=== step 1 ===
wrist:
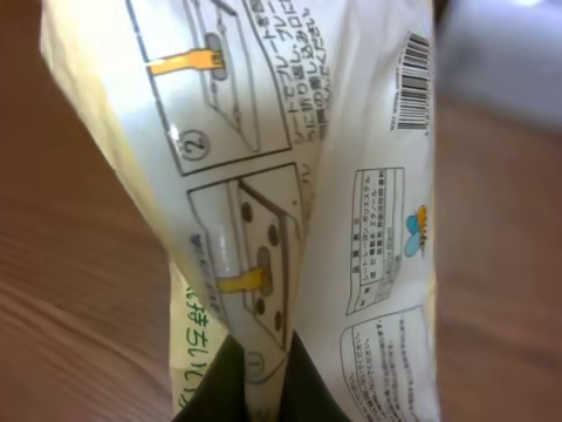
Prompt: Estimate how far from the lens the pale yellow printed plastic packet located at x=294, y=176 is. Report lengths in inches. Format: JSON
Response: {"estimate_in": 3.3}

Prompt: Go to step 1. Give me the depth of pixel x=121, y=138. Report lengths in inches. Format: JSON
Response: {"estimate_in": 3.2}

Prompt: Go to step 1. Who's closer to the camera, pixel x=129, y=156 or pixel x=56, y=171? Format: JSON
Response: {"estimate": "pixel x=129, y=156"}

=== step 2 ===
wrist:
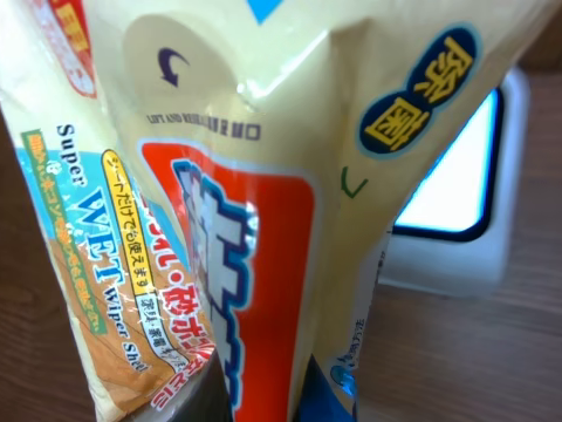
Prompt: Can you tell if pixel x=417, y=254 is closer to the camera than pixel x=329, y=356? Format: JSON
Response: {"estimate": false}

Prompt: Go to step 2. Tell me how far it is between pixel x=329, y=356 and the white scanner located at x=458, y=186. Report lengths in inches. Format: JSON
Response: {"estimate_in": 5.8}

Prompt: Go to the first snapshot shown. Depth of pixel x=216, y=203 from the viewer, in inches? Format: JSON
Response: {"estimate_in": 3.1}

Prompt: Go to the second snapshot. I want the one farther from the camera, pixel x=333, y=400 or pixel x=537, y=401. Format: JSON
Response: {"estimate": "pixel x=537, y=401"}

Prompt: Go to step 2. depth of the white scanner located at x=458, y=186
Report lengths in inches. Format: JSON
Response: {"estimate_in": 7.9}

